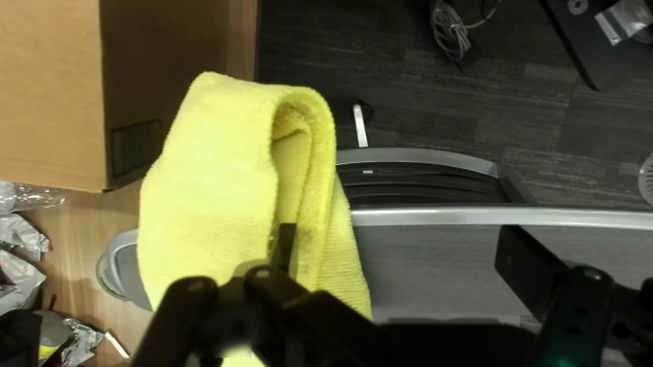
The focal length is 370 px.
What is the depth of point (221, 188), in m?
0.17
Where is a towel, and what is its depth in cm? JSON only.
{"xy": [241, 177], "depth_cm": 16.2}
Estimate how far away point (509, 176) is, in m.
0.69
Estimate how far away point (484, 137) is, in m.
1.22
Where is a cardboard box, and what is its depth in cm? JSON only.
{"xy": [103, 57], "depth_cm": 25.0}
